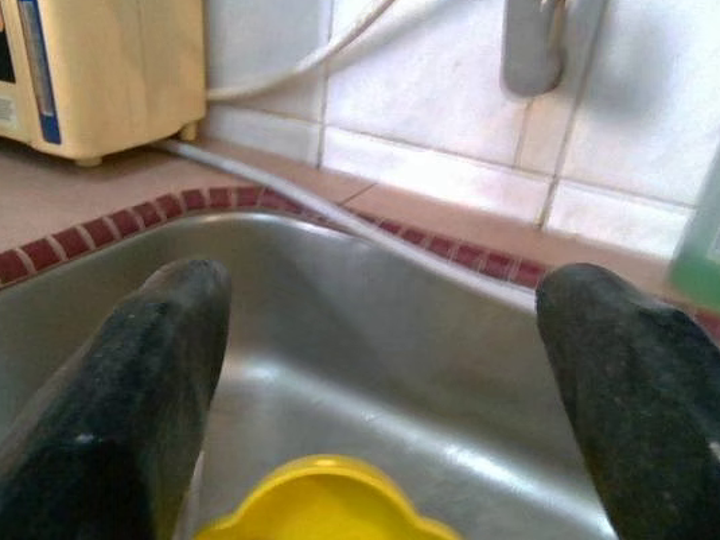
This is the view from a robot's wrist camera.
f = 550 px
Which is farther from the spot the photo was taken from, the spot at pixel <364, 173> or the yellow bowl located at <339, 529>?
The spot at pixel <364, 173> is deeper.

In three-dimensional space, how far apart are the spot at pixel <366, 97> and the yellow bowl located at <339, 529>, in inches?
Roughly 11.9 inches.

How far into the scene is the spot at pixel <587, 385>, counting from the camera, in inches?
About 3.3 inches from the camera.

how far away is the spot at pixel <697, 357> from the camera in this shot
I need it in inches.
About 2.7 inches from the camera.

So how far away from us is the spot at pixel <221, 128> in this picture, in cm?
48.1 centimeters, roughly.

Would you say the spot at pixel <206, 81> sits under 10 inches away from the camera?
no

